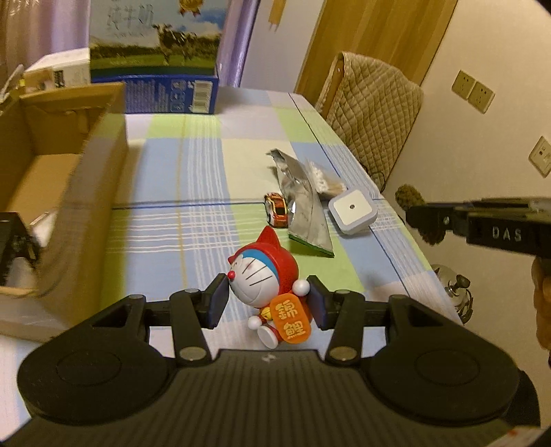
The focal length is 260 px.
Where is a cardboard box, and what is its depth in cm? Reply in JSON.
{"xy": [64, 146], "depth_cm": 33.0}
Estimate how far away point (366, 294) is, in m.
0.320
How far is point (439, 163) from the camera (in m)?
0.786
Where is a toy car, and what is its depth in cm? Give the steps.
Pixel: (274, 202)
Endpoints: (266, 211), (287, 208)
Apparent size = √((287 - 266)² + (211 - 208)²) = 21 px
Physical size ≈ 3.0 cm
Distance from the camera = focal length × physical size / apparent size = 260 × 3.0 / 21 = 37.1 cm
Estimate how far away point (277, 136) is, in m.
0.535
